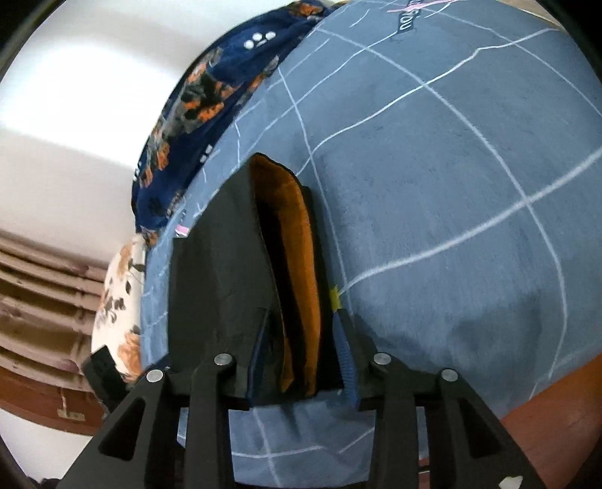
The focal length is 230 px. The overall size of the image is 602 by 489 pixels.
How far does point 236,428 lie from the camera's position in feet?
0.60

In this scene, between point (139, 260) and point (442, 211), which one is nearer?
point (442, 211)

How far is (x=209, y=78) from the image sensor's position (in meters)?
0.35

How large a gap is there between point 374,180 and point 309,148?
0.305 feet

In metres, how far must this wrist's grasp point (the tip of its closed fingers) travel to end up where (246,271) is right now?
0.05

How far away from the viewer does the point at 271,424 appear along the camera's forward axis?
164 millimetres

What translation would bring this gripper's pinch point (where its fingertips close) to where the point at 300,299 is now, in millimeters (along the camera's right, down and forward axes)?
(-1, -8, 20)

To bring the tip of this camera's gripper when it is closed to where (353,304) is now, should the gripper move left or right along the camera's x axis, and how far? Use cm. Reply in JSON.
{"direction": "right", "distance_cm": 3.2}

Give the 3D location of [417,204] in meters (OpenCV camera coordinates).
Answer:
(0.072, -0.032, 0.126)

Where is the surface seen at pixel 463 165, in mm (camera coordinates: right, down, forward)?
(99, -55, 107)

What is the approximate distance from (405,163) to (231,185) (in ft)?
0.44

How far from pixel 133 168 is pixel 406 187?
2.859ft

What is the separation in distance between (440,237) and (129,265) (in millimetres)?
1006

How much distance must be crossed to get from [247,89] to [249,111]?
0.08m

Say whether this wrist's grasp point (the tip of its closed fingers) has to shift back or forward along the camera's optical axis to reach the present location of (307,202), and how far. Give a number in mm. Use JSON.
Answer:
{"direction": "forward", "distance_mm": 44}

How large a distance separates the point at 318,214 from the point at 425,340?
121 mm

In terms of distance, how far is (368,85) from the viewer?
0.18 meters

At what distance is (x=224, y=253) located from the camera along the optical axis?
17.7 cm

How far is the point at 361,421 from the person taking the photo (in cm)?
12.2

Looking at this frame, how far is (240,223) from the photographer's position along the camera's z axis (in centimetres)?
16.1

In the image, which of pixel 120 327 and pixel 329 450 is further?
pixel 120 327

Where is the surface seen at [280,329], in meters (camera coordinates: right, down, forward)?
(-0.010, 0.040, 0.122)

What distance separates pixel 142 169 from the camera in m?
0.56

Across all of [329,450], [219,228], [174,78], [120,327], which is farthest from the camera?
[120,327]

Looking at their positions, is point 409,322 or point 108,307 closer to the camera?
point 409,322

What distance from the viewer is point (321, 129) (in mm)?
209

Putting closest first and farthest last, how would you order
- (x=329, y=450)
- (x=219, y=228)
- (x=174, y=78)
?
1. (x=329, y=450)
2. (x=219, y=228)
3. (x=174, y=78)
